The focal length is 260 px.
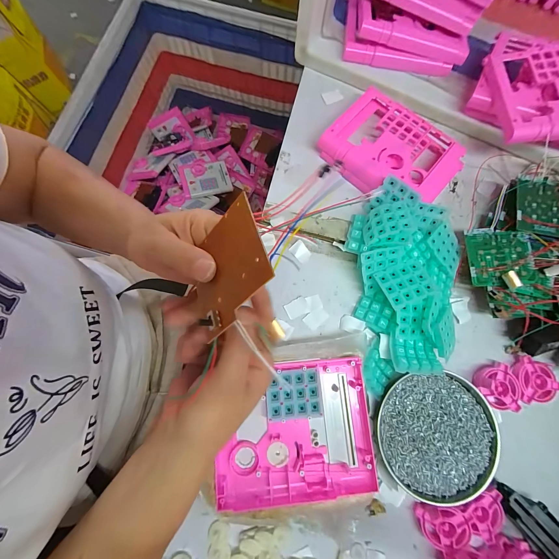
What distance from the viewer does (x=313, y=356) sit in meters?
0.296

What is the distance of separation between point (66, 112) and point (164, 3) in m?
0.439

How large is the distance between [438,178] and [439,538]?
43.0cm

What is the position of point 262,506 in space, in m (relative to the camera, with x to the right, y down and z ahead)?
(-0.017, 0.224, 0.258)

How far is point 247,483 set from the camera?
0.273 metres

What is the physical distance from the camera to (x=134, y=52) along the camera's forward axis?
2.692 ft

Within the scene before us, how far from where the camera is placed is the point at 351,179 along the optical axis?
367 mm

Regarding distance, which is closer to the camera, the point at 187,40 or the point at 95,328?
the point at 95,328

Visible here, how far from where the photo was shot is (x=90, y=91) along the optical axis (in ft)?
2.500

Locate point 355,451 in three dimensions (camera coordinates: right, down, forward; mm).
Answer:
(82, 185, 282)

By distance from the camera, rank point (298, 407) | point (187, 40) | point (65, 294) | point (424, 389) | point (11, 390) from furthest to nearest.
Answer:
point (187, 40)
point (424, 389)
point (298, 407)
point (65, 294)
point (11, 390)

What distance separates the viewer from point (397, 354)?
308 millimetres

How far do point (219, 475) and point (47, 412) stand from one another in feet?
0.577

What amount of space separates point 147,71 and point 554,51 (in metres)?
1.032

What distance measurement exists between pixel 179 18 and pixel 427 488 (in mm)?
1247

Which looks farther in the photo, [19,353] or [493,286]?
[493,286]

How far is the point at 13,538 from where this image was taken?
17.4 centimetres

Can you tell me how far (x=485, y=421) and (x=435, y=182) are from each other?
301 millimetres

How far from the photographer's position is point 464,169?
1.274 ft

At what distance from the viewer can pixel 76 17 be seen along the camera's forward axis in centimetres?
128.7

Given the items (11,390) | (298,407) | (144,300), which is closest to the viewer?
(11,390)

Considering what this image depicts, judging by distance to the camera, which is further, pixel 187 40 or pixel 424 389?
pixel 187 40

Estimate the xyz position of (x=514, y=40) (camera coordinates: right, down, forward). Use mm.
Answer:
(332, -338, 370)
